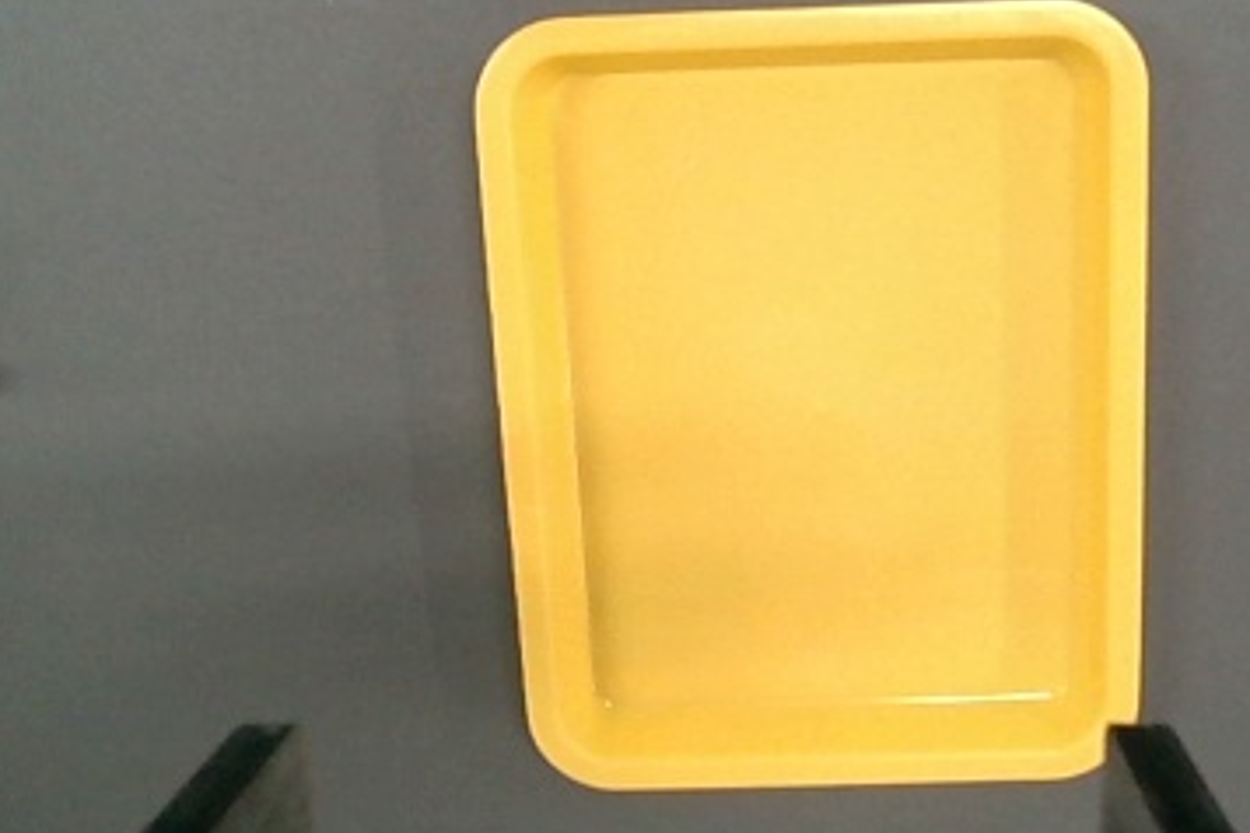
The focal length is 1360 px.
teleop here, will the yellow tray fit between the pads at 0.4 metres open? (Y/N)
Y
